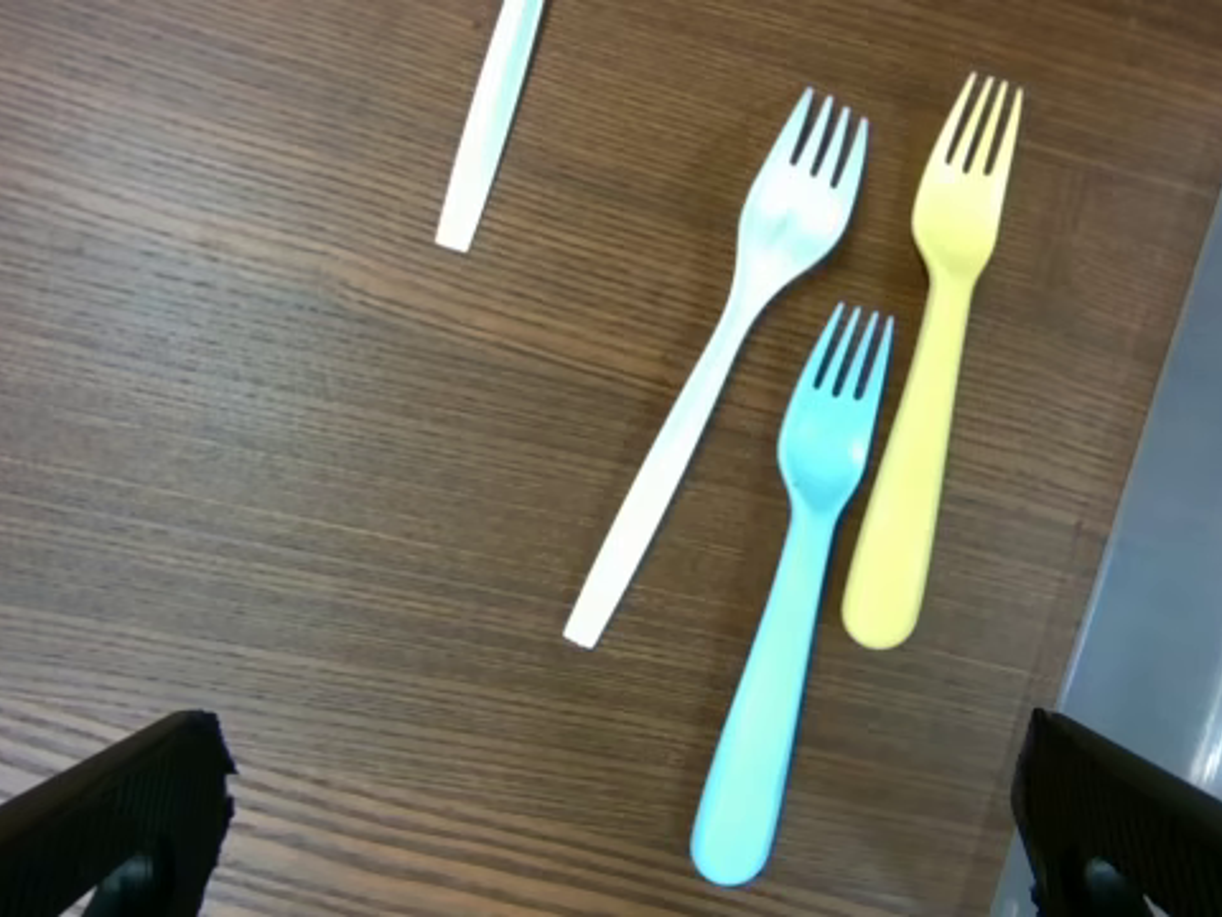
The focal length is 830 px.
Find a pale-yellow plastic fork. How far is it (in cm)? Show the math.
Pixel: (966, 177)
Endpoints: (870, 648), (984, 78)
Span in the image = √((984 - 870)² + (648 - 78)²) = 581 px
Actual span ≈ 16.7 cm
Depth = focal length × actual span / span in the image = 830 × 16.7 / 581 = 23.9 cm
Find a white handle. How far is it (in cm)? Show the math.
Pixel: (665, 462)
Endpoints: (576, 643), (743, 308)
Span in the image = √((743 - 576)² + (643 - 308)²) = 374 px
Actual span ≈ 10.2 cm
Depth = focal length × actual span / span in the image = 830 × 10.2 / 374 = 22.6 cm
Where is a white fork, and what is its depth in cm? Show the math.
Pixel: (803, 194)
Endpoints: (581, 642), (847, 109)
Span in the image = √((847 - 581)² + (642 - 109)²) = 596 px
Actual span ≈ 16.6 cm
Depth = focal length × actual span / span in the image = 830 × 16.6 / 596 = 23.1 cm
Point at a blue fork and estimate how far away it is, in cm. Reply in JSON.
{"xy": [831, 421], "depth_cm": 22.8}
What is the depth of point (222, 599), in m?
0.213
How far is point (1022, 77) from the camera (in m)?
0.242
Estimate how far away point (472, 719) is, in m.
0.220
